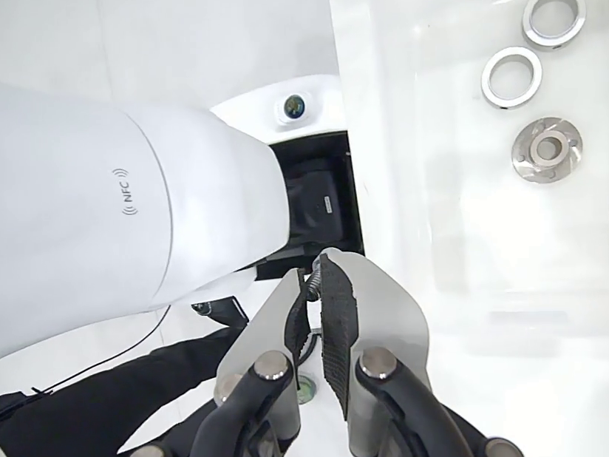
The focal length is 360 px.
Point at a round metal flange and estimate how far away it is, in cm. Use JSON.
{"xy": [547, 148], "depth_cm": 30.1}
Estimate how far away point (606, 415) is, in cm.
33.1
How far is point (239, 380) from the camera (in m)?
0.086
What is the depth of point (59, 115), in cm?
27.3
